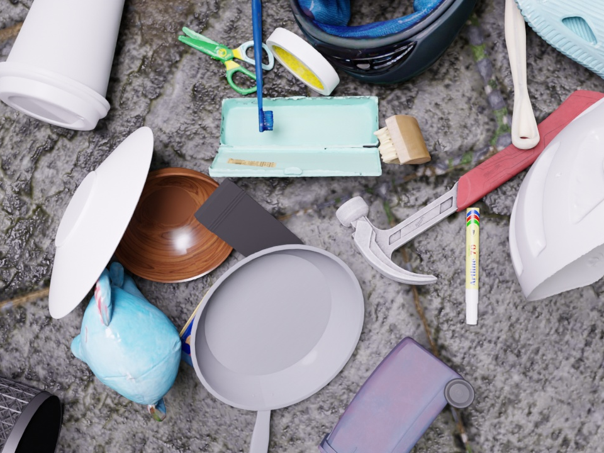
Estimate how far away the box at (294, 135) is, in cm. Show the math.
Edge pixels: (209, 167), (381, 165)
Real size parallel to the image plane ≈ 19.7 cm
Size in the image = √((381 - 209)² + (167 - 165)²) = 172 px
Focal length ≈ 580 px
Distance = focal length × real size / size in the image = 580 × 19.7 / 172 = 66.4 cm
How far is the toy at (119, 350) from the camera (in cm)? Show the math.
Edge pixels: (113, 262), (161, 419)
Real size parallel to the image plane ≈ 18.0 cm
Size in the image = √((161 - 113)² + (419 - 262)²) = 164 px
Distance = focal length × real size / size in the image = 580 × 18.0 / 164 = 63.7 cm
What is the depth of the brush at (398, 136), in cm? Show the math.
Edge pixels: (378, 148), (427, 148)
Real size parallel to the image plane ≈ 5.4 cm
Size in the image = 427 - 378 = 49 px
Distance = focal length × real size / size in the image = 580 × 5.4 / 49 = 63.9 cm
